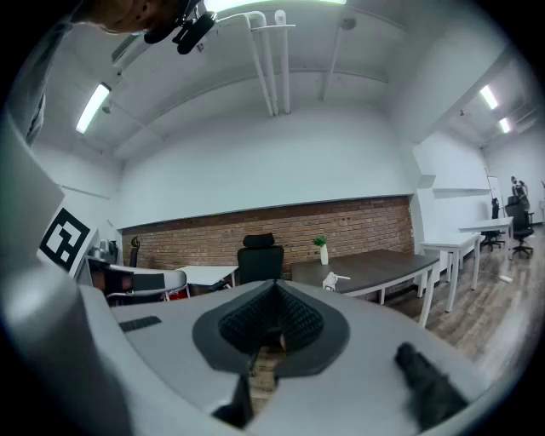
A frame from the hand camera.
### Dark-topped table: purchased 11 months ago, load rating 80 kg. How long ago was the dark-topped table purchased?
The dark-topped table was purchased 11 months ago.

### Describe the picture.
A fisheye view from a gripper shows an office with white walls, a strip of brick, several tables, black office chairs and a small green plant.

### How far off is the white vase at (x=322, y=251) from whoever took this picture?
About 1.25 m

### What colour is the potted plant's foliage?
The foliage is green.

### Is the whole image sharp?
No, the objects closest to the camera, such as the dark one at lower right, are blurry.

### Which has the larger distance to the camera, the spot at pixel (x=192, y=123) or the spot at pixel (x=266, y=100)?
The spot at pixel (x=192, y=123)

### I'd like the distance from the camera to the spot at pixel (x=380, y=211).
About 1.45 m

